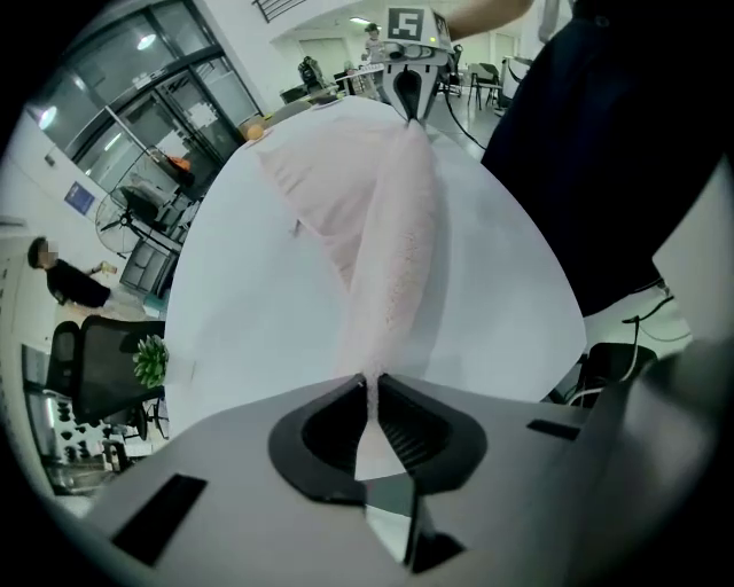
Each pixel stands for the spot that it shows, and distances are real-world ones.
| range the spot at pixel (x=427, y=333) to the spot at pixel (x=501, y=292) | 8 centimetres |
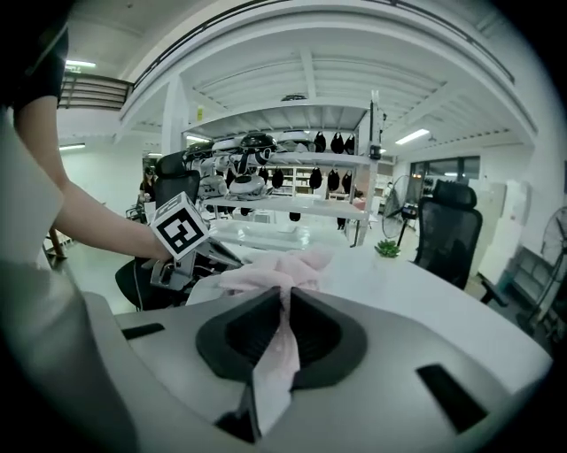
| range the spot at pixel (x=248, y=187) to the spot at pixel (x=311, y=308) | 121 centimetres |
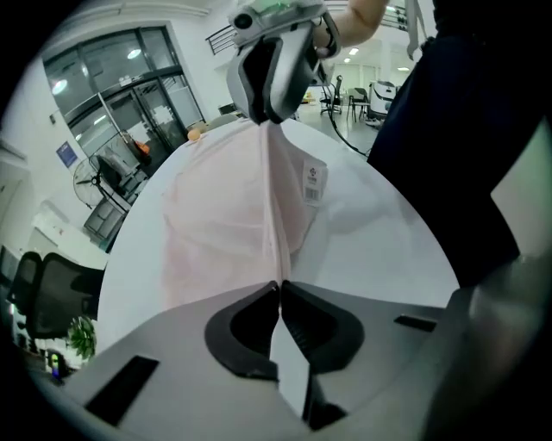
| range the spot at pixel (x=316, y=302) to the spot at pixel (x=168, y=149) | 419 centimetres |
